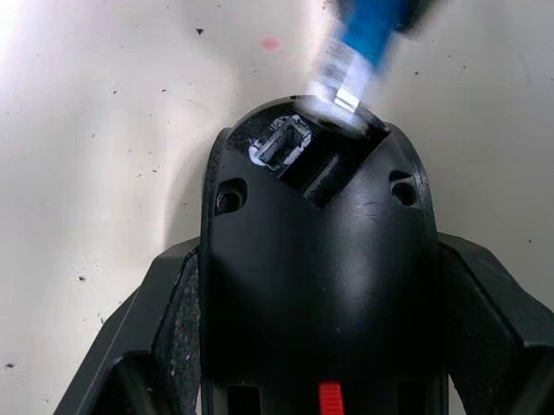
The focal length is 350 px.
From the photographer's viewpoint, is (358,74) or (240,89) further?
(240,89)

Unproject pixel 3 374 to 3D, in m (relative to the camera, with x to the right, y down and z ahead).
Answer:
(-0.077, 0.047, 0.098)

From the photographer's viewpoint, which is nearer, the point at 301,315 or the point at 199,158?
the point at 301,315

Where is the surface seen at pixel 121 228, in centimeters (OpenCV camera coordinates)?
(-4.8, 0.7, 10.8)

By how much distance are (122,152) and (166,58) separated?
0.039 metres

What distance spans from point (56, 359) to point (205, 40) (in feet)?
0.373

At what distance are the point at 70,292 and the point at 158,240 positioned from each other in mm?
30

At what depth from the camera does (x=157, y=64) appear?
0.407ft

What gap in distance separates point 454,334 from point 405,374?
14 mm

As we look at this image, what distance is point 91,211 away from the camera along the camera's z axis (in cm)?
11.0

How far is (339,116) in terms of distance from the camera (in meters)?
0.085

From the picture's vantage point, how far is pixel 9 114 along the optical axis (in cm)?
12.1

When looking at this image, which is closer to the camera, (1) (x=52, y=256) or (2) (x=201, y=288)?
(2) (x=201, y=288)

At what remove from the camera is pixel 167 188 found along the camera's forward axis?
0.111 m

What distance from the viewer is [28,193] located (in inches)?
4.44

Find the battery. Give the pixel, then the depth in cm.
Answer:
(363, 40), 7.9 cm

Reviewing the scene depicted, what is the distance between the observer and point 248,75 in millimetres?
122

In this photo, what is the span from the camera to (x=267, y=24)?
12.7 cm
